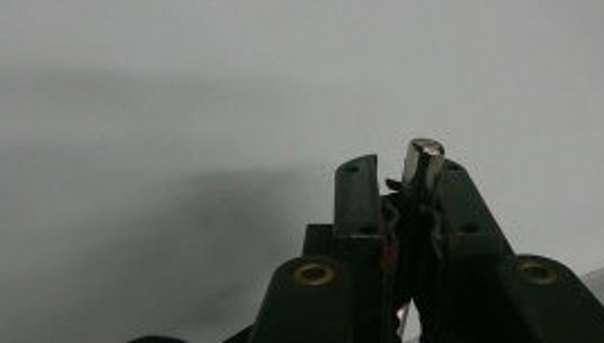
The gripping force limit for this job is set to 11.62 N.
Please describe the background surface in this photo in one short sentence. The background is a plain, pale grey or white surface with soft shadows on it.
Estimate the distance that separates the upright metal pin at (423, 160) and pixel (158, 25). Looks like 90 mm.
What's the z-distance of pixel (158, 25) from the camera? The camera is 139 mm from pixel (158, 25).
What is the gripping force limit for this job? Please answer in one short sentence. The gripping force limit for this job is 11.62 N.
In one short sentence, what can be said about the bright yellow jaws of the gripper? The gripper's jaws are not bright yellow but black or very dark in colour.
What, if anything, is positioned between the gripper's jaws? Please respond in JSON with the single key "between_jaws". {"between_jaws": "a shiny metal pin-like piece"}
